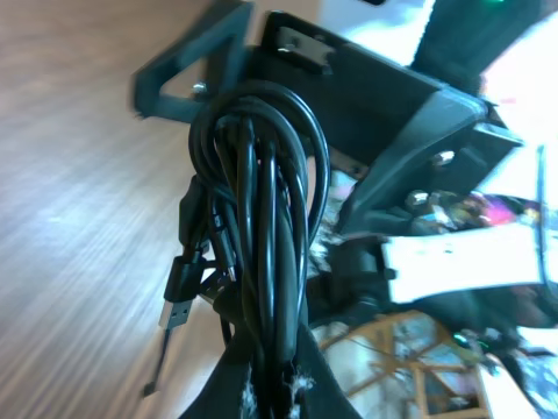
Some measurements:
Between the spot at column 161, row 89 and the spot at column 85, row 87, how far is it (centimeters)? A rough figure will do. 30 centimeters.
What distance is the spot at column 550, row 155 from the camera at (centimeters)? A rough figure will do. 30 centimeters.
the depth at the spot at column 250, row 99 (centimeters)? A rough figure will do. 10 centimeters.
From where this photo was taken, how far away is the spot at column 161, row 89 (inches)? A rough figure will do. 6 inches.
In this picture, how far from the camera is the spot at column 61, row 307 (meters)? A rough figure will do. 0.29 meters.
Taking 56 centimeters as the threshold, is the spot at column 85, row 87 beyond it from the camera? No.
